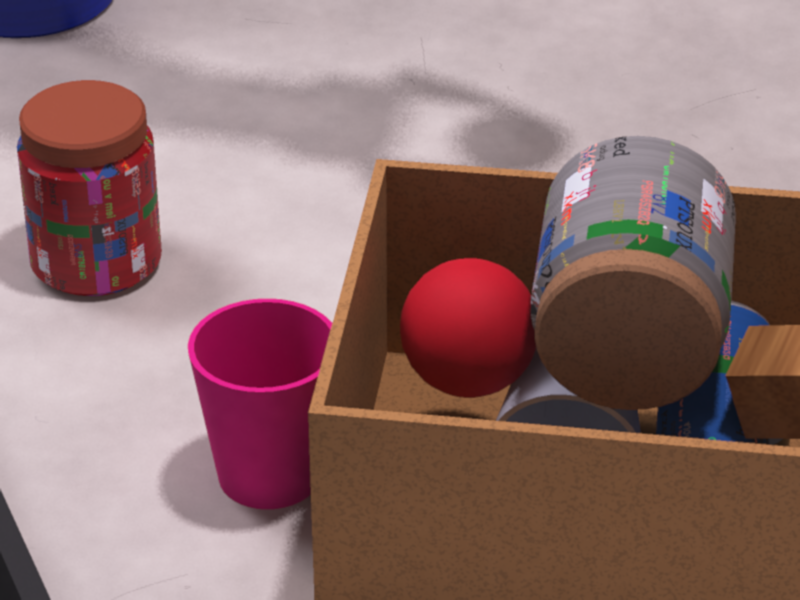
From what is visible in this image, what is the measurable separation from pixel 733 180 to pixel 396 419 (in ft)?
1.398

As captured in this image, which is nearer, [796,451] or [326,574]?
[796,451]

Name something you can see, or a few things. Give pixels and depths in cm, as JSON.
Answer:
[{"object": "jar", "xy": [634, 273], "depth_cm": 107.4}]

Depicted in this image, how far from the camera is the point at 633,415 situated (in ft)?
3.820

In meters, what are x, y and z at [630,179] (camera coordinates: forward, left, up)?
(1.119, -0.104, 0.055)

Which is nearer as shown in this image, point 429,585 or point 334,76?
point 429,585

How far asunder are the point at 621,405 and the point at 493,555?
9.0 cm

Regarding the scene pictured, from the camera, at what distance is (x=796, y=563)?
3.545 feet

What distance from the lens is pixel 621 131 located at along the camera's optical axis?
146.6 centimetres

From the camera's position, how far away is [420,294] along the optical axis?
3.817ft

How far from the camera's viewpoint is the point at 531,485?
3.527 feet

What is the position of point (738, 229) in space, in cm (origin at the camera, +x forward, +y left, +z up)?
(121.4, -16.7, 3.5)

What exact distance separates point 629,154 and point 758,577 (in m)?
0.202

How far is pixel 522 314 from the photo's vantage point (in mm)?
1159

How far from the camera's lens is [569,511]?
1081mm

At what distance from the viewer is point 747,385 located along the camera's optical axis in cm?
111.5

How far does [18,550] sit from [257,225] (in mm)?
367

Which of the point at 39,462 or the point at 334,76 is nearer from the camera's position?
the point at 39,462
